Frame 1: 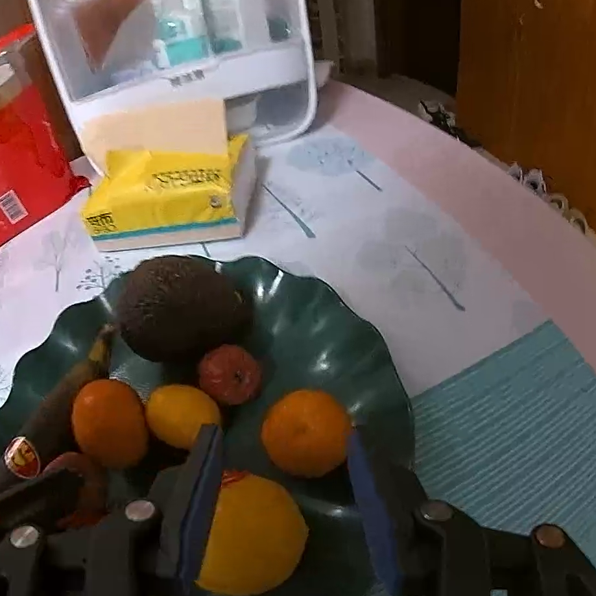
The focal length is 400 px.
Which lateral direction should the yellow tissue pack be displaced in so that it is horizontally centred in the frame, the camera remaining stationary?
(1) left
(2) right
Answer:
(2) right
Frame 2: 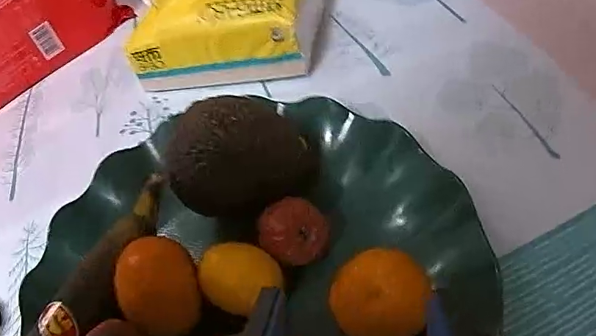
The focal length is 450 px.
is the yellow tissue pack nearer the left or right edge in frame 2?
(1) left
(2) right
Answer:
(1) left
